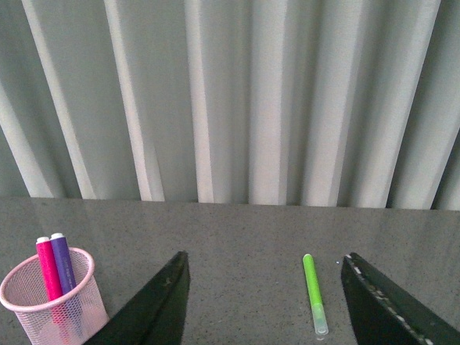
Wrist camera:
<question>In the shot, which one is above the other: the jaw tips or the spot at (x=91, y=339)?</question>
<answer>The jaw tips.</answer>
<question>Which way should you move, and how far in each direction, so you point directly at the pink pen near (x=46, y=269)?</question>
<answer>Left: 21.6 cm and down: 17.4 cm.</answer>
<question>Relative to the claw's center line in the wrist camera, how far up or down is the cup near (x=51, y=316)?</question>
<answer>Down: 18.9 cm.</answer>
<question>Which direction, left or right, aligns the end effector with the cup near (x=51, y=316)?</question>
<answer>Left.</answer>
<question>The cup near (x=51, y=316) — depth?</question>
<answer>30.4 cm.</answer>
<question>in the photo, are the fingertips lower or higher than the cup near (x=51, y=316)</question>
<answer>Higher.</answer>
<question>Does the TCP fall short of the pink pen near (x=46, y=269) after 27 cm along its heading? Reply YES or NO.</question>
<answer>NO.</answer>
